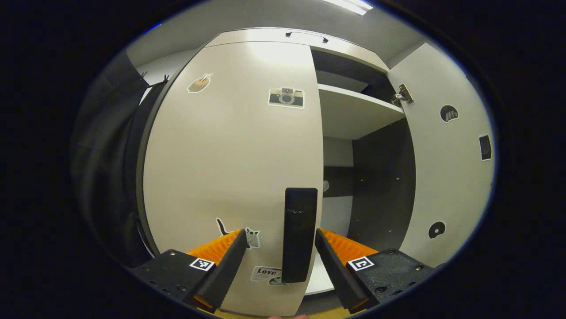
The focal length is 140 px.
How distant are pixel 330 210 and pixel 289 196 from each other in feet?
1.51

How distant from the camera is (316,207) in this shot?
123 mm

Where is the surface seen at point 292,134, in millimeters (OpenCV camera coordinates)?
(13, -39, 171)

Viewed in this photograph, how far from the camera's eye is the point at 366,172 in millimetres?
428

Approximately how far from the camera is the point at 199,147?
15.5 centimetres

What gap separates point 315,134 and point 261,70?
15.0 centimetres

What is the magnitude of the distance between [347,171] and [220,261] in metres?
0.54

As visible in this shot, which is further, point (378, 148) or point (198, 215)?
point (378, 148)

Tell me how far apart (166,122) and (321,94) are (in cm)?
26.2

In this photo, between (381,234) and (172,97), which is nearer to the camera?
(172,97)

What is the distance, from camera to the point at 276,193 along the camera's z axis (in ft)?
0.52

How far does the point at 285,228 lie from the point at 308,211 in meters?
0.03

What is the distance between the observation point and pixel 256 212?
15.3cm

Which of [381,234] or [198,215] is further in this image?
[381,234]

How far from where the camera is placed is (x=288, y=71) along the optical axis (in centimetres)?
18.7

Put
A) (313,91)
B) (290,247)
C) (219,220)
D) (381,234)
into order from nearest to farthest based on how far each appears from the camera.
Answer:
(290,247) → (219,220) → (313,91) → (381,234)

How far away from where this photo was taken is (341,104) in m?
0.25

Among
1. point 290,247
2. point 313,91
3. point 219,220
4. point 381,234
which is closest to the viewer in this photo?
point 290,247

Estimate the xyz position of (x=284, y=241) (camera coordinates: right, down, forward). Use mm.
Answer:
(3, 89, 121)

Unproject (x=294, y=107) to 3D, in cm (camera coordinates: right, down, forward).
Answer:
(1.7, -8.2, 17.7)

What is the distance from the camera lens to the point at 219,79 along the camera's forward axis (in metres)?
0.17

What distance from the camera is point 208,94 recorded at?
167 mm

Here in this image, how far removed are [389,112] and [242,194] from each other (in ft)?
1.14
